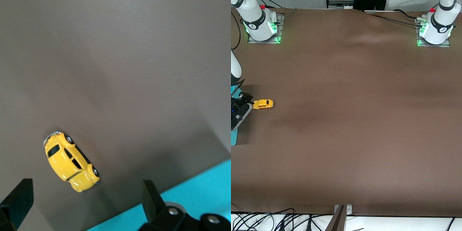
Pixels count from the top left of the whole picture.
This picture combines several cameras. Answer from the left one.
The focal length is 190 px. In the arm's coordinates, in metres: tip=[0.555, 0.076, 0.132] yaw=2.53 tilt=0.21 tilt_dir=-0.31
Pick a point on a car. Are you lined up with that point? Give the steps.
Car: at (71, 161)
Spot straight below the gripper: (110, 140)
Offset right in the picture: about -0.054 m
Offset up in the picture: about -0.026 m
Picture right, in the arm's axes = (cos(yaw), sin(yaw)) = (cos(2.53), sin(2.53)) = (-0.819, 0.574)
Picture up, in the arm's axes = (-sin(yaw), cos(yaw)) = (-0.574, -0.819)
Move = offset right * picture right + offset up * picture up = -0.054 * (-0.819, 0.574) + (-0.026) * (-0.574, -0.819) = (0.059, -0.010) m
Target = tip + move = (0.555, 0.076) + (0.059, -0.010) = (0.614, 0.066) m
Distance to move = sqrt(0.059^2 + (-0.010)^2) = 0.060 m
Lined up (within 0.02 m)? 0.060 >= 0.02, so no
